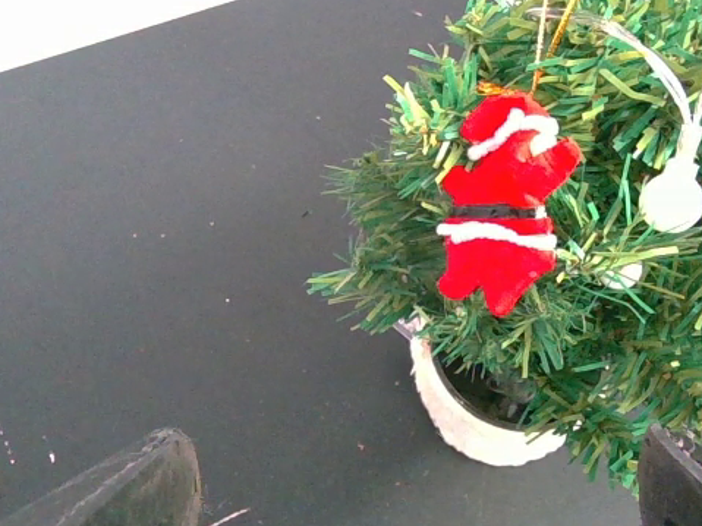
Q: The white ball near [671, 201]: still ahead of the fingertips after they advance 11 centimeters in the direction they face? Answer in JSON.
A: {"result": false}
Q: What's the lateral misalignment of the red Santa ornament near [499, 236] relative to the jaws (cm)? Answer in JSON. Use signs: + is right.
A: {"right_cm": 1.9}
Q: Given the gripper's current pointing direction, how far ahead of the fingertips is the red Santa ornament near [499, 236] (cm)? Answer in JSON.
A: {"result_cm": 6.3}
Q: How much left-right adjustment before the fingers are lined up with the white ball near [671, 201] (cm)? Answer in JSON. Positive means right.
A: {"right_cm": 6.1}
